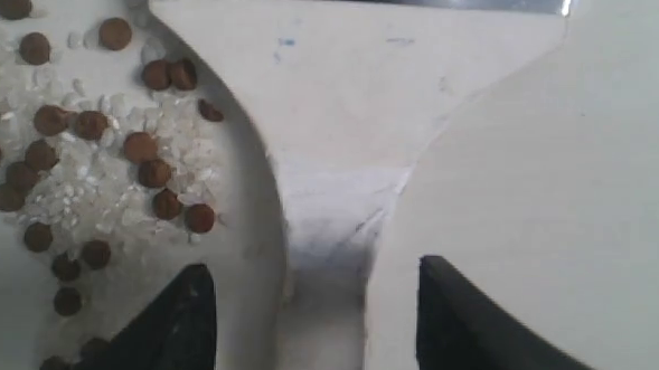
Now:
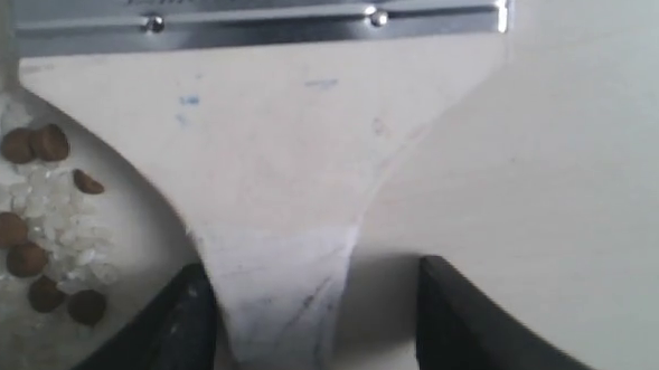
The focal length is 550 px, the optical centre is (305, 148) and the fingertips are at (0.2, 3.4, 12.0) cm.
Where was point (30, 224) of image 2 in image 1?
[160, 143]
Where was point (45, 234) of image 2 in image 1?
[172, 152]
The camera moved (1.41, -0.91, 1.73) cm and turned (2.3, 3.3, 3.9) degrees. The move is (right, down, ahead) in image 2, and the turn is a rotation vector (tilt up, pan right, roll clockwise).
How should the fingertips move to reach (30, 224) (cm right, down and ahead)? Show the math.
Match in image 1: (160, 143)
Lens distortion: small
Without the rotation = (160, 143) rotated by (-2.3, -3.3, -3.9) degrees = (126, 176)
Parallax in x = 126 - 30 = 96 px
Pixels from centre = 126 - 305 = -179 px
Depth = (focal length × move right - pixels from centre × move ahead) / parallax = (550 × 1.41 - (-179) × 1.73) / 96 = (775.5 - (-309.67)) / 96 = 1085.17 / 96 = 11.3 cm
Right of the camera = (x - centre x) × depth / focal length = (30 - 305) × 11.3 / 550 = -5.7 cm
Down from the camera = (y - centre y) × depth / focal length = (224 - 148) × 11.3 / 550 = 1.6 cm
From the fingertips = (right, down, depth) - fingertips = (-5.7, 1.6, 11.3) - (0.2, 3.4, 12.0) = (-5.9, -1.8, -0.7) cm
Is that point where the fingertips would close? no
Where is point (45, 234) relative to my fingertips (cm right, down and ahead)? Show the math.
Match in image 1: (172, 152)
Lens distortion: small
Without the rotation = (172, 152) rotated by (-2.3, -3.3, -3.9) degrees = (139, 185)
Parallax in x = 139 - 45 = 94 px
Pixels from centre = 139 - 305 = -166 px
Depth = (focal length × move right - pixels from centre × move ahead) / parallax = (550 × 1.41 - (-166) × 1.73) / 94 = (775.5 - (-287.18)) / 94 = 1062.68 / 94 = 11.3 cm
Right of the camera = (x - centre x) × depth / focal length = (45 - 305) × 11.3 / 550 = -5.3 cm
Down from the camera = (y - centre y) × depth / focal length = (234 - 148) × 11.3 / 550 = 1.8 cm
From the fingertips = (right, down, depth) - fingertips = (-5.3, 1.8, 11.3) - (0.2, 3.4, 12.0) = (-5.5, -1.6, -0.7) cm
Is that point where the fingertips would close? no
